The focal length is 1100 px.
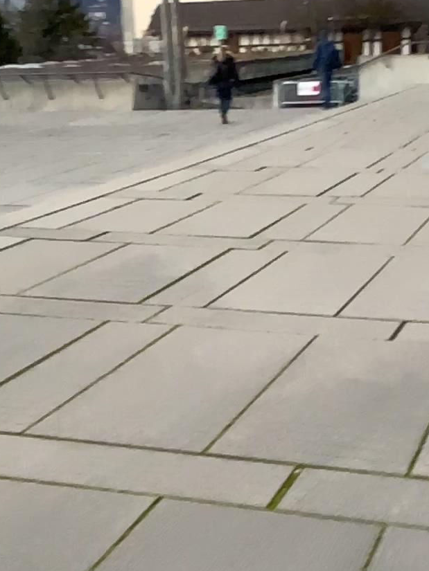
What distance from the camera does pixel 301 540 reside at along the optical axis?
3.28 m

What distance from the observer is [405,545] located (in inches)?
128

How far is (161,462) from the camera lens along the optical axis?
12.8 ft

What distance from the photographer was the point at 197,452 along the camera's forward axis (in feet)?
13.1
